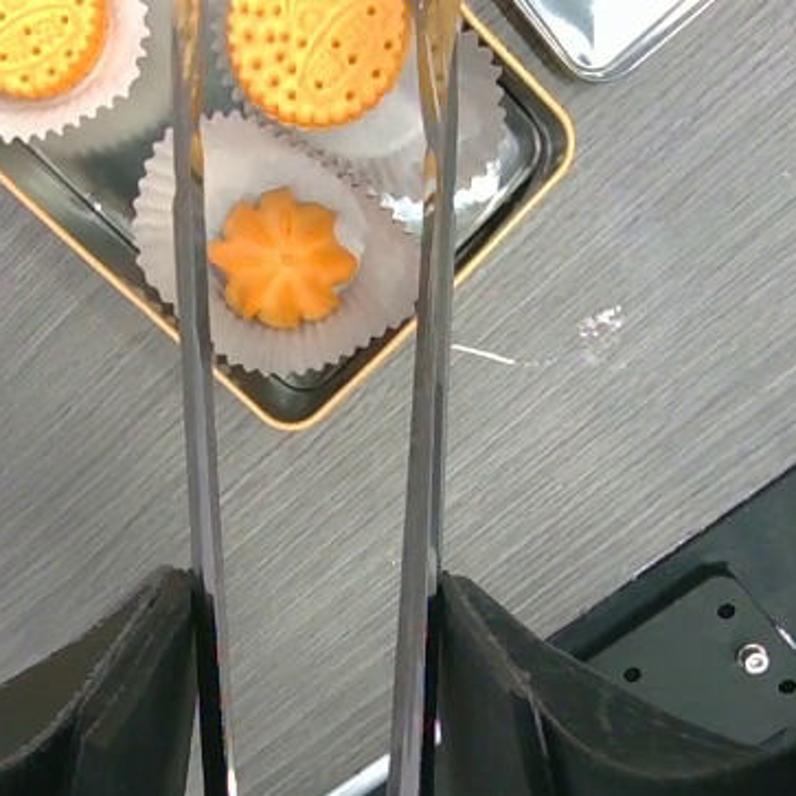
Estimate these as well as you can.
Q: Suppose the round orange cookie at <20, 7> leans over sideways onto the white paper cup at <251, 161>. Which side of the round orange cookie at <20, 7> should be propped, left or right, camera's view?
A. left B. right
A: B
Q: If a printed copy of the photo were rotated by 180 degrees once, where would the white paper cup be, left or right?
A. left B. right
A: B
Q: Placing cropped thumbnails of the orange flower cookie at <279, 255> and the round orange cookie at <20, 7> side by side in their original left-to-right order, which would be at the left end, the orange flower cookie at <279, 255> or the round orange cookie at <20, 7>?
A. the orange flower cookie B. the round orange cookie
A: B
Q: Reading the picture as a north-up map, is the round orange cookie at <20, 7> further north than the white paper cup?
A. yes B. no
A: A
